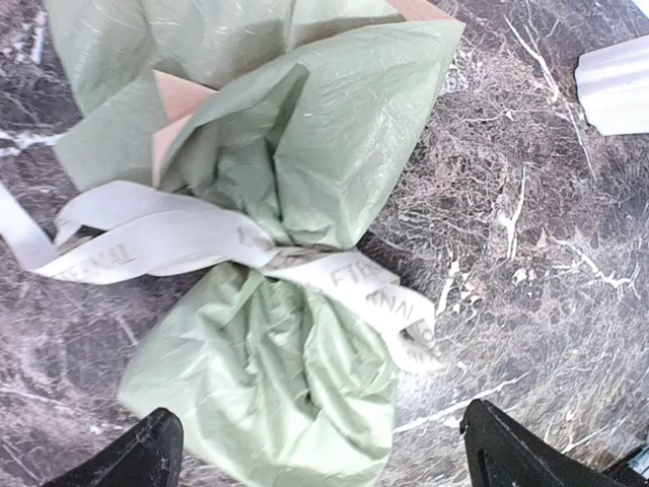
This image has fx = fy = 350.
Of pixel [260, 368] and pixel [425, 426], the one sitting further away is pixel [425, 426].
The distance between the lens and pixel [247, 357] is 157 millimetres.
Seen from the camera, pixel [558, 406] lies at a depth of 281 millimetres.
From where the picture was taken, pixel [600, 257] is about 262 millimetres away.
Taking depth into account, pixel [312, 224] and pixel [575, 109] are 269 millimetres apart.
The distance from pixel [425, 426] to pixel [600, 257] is 235 millimetres.
